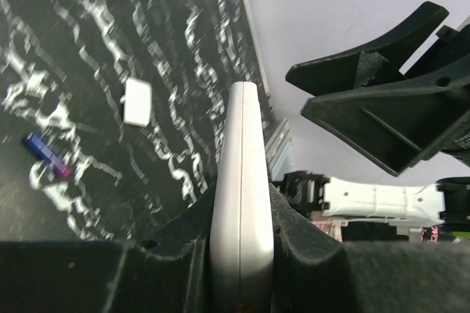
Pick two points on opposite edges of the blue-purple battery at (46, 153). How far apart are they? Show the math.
Physical size ≈ 4.5 cm
Edges: (28, 135), (68, 175)
Size in pixels = √((68 − 28)² + (175 − 135)²) = 57 px
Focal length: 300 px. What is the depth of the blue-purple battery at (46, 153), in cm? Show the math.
Depth = focal length × physical size / size in pixels = 300 × 4.5 / 57 = 23.7 cm
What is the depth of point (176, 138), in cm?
40.9
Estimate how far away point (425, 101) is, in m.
0.183
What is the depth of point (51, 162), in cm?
24.8
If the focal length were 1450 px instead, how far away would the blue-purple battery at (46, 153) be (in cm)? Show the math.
Depth = focal length × physical size / size in pixels = 1450 × 4.5 / 57 = 114.5 cm
